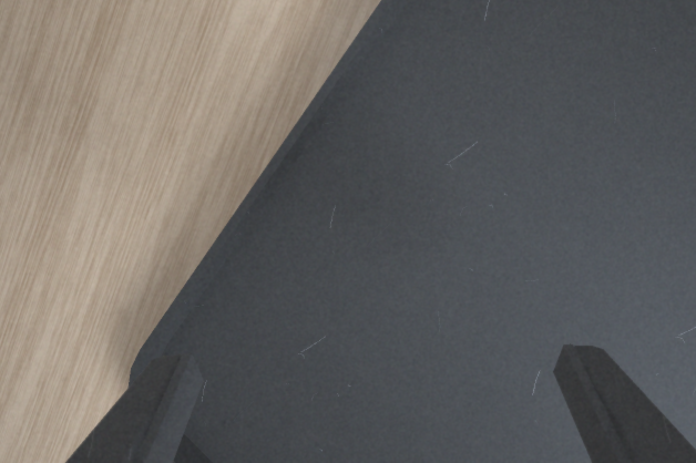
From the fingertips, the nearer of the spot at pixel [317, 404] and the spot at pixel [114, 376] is the spot at pixel [317, 404].
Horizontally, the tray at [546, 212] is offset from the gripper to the right.
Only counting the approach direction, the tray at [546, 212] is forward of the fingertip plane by 47 mm.
